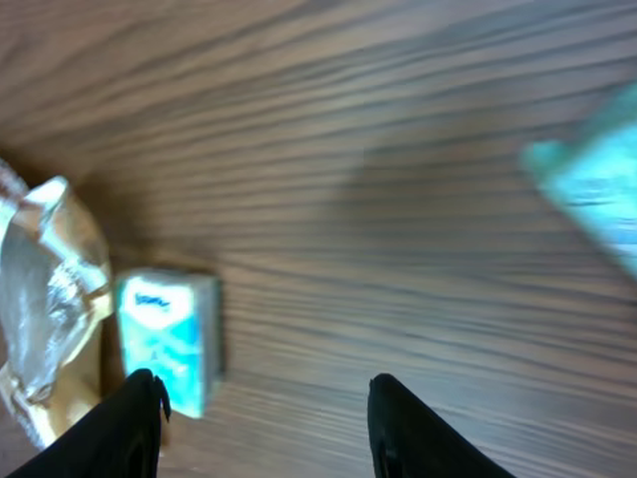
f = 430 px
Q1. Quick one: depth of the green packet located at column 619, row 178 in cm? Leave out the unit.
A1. 13.5

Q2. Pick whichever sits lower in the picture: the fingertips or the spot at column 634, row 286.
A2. the fingertips

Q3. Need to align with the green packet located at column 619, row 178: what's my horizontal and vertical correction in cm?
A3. right 10.9, up 3.2

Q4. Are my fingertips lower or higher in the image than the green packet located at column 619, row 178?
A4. lower

